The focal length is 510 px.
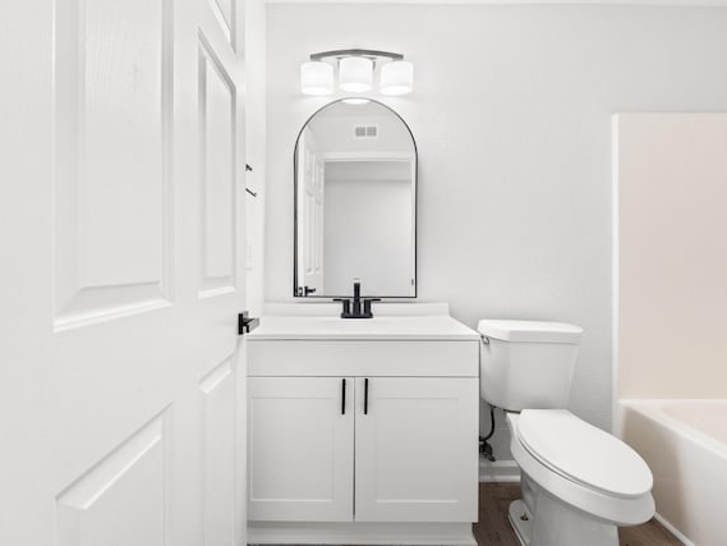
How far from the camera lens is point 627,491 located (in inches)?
56.2

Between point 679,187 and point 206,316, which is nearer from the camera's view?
point 206,316

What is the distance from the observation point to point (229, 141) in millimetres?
1085

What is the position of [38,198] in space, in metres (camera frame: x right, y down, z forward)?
(-0.27, -0.06, 0.42)

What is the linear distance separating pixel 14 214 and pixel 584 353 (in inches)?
98.1

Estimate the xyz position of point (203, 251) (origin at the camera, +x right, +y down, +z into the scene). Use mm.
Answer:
(-283, -38, 902)

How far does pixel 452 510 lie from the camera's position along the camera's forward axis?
1.85 metres

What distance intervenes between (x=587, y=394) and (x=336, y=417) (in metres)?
1.33

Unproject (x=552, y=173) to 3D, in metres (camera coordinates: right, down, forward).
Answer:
(0.91, -0.48, 2.44)

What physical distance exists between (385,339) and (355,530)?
0.73 metres

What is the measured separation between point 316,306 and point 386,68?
1158 mm

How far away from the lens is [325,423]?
1.85m

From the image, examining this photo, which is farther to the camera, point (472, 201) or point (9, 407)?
point (472, 201)

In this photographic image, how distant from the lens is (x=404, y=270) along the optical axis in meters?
2.41

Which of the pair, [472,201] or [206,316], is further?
[472,201]

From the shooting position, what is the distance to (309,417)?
72.9 inches

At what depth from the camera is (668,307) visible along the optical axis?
239 centimetres

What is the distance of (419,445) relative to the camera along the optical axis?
1.85 metres

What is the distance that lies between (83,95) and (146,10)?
218mm

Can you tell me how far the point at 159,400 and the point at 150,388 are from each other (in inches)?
1.5

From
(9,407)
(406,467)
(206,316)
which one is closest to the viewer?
(9,407)

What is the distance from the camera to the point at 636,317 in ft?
7.85

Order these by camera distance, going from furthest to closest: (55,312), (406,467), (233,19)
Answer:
(406,467), (233,19), (55,312)
